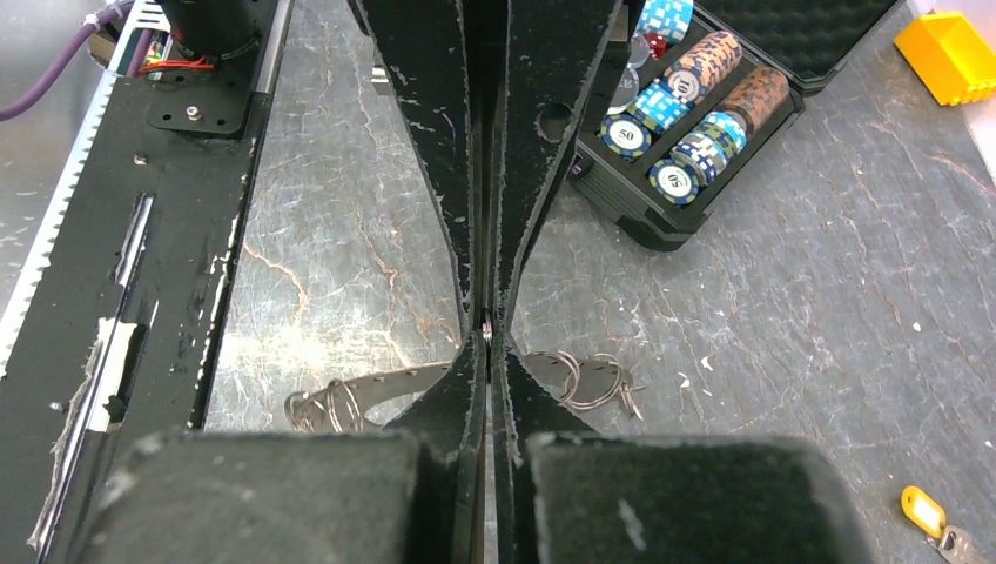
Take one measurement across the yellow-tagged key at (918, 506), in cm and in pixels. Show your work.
Physical size ≈ 3.8 cm
Opposite edges: (902, 492), (943, 529)
Size in pixels = sqrt((943 - 902)^2 + (529 - 492)^2) = 55 px
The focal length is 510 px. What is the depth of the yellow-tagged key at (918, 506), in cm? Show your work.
Distance = focal length * physical size / size in pixels = 510 * 3.8 / 55 = 35.2 cm
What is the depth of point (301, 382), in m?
0.338
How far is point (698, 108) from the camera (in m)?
0.413
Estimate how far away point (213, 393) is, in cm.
32.7
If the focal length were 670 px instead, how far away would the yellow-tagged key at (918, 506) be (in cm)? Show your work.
Distance = focal length * physical size / size in pixels = 670 * 3.8 / 55 = 46.3 cm
